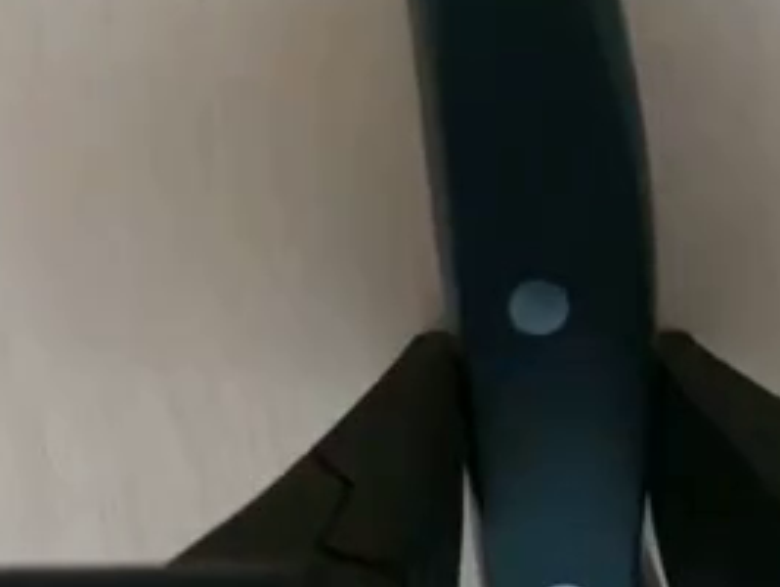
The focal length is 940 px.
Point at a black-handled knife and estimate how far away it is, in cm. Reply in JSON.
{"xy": [523, 54], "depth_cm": 8.4}
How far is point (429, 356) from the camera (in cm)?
9.5
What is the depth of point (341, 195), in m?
0.10
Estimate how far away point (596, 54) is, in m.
0.08
